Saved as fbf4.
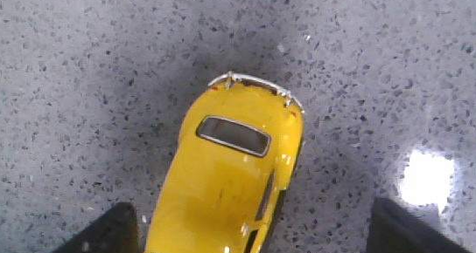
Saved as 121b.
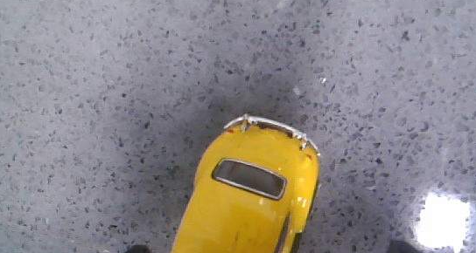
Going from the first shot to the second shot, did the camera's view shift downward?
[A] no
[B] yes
[A] no
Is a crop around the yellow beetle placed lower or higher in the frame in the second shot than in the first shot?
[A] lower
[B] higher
[A] lower
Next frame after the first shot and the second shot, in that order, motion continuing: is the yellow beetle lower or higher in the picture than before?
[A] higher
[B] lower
[B] lower
